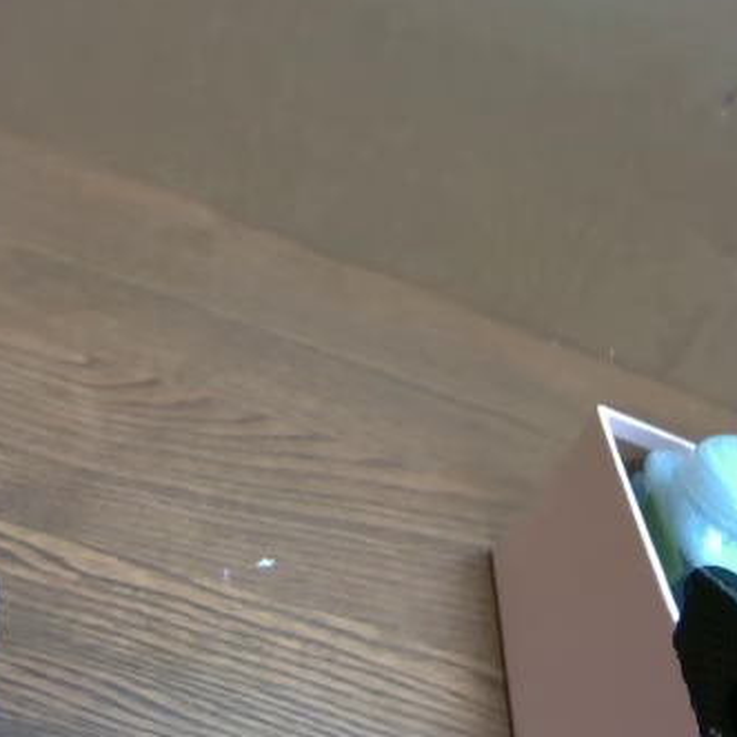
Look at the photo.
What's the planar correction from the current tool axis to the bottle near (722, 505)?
14.9 cm right / 10.4 cm down

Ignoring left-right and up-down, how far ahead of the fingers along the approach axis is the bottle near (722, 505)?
14.7 cm

